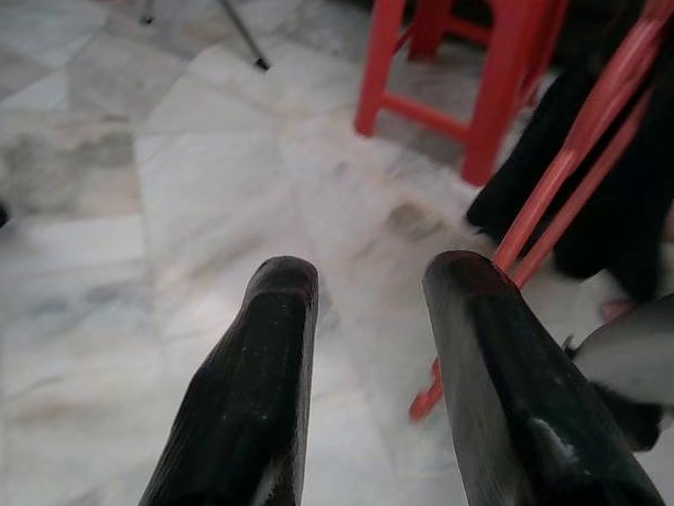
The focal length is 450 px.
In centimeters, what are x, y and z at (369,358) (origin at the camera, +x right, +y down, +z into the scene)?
(5.7, 18.2, 76.4)

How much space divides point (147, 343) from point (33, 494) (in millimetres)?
264

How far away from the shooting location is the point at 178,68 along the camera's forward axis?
1.131 m

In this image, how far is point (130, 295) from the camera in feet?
2.740

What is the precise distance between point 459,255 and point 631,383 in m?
0.358

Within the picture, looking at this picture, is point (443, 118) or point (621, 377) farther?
point (443, 118)

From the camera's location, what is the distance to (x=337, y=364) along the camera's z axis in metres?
0.761

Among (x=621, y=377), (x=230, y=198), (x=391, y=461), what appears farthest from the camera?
(x=230, y=198)

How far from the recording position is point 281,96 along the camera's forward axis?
1.074 m

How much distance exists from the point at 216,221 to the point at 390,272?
365 millimetres

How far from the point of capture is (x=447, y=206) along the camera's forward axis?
0.910 meters

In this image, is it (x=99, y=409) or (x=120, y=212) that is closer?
(x=99, y=409)

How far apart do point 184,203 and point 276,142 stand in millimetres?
244

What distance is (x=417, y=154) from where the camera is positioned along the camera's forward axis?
3.199ft

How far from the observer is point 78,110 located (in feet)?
3.490

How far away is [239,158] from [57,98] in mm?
509

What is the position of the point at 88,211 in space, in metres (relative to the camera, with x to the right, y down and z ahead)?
(-0.512, -0.086, 0.922)

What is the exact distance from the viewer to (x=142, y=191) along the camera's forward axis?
3.093 ft

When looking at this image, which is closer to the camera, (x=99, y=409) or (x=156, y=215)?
(x=99, y=409)

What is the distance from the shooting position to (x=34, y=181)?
3.157 ft

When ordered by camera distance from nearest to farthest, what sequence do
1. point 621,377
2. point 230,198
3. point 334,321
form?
point 621,377
point 334,321
point 230,198

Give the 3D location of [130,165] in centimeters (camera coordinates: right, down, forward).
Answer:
(-45.1, -19.0, 97.6)

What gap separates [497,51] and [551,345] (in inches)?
32.68
